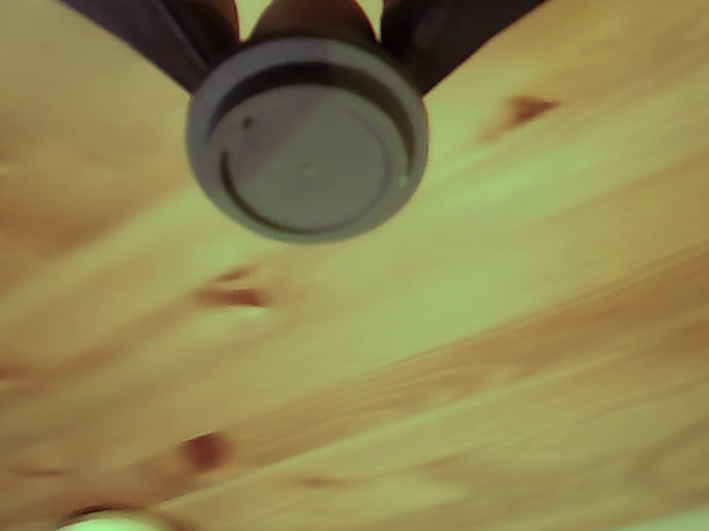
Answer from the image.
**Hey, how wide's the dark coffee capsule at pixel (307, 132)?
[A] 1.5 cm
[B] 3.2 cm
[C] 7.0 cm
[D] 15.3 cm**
B

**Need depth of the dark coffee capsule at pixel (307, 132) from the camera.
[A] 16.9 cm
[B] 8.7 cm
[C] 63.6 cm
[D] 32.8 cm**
B

